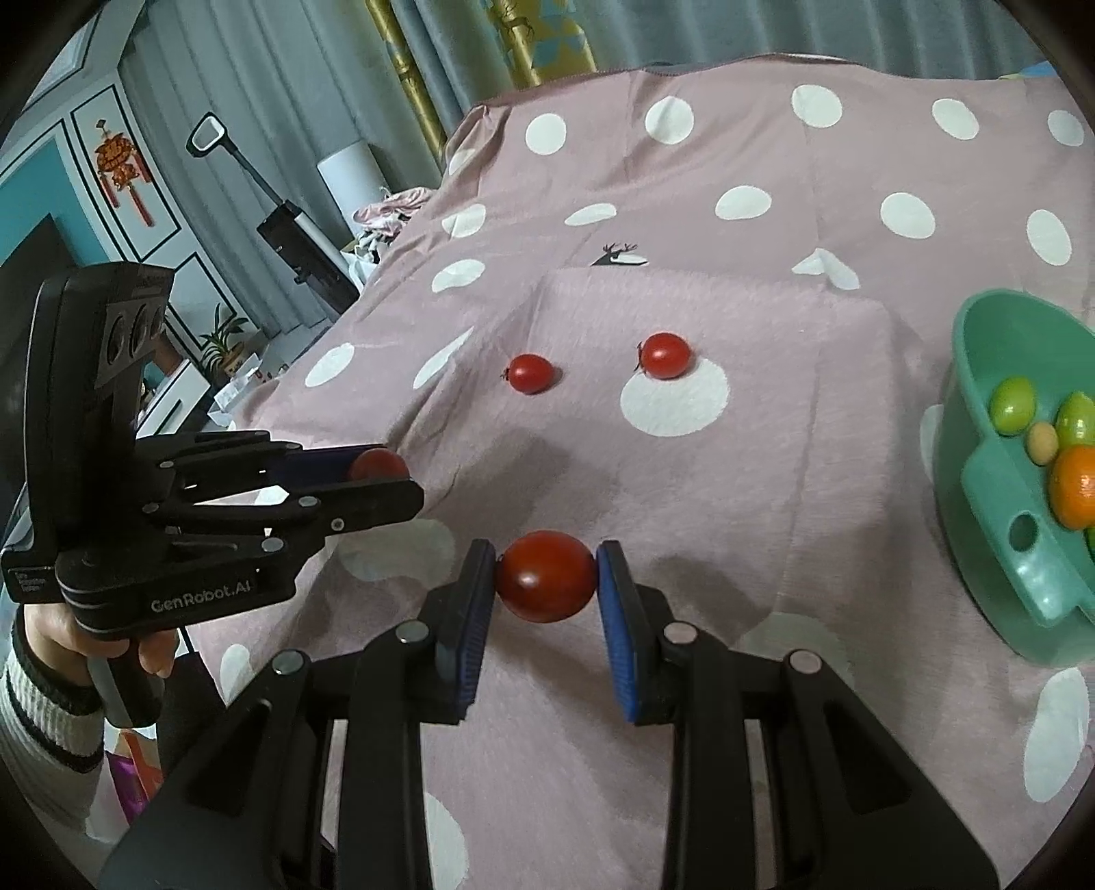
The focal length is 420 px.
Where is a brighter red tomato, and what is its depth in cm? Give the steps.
Location: (545, 576)
Opposite edges: (512, 611), (581, 542)
Size in the image = √((581 - 512)² + (611 - 542)²) = 98 px
Actual size ≈ 2.7 cm
Distance = focal length × actual size / size in the image = 420 × 2.7 / 98 = 11.6 cm
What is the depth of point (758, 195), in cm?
37.4
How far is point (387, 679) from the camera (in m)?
0.062
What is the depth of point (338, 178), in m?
0.899
